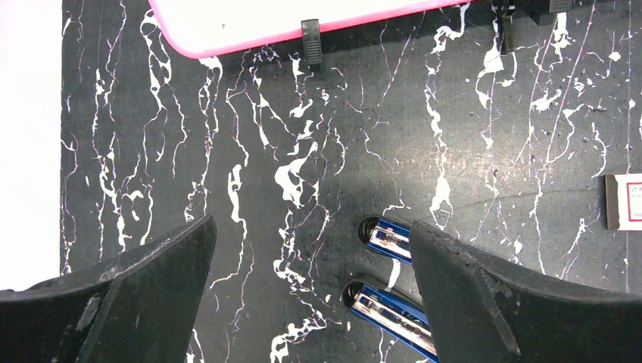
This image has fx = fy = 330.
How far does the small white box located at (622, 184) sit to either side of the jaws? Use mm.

Right 212 mm.

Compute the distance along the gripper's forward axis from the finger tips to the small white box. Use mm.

Approximately 59 mm.

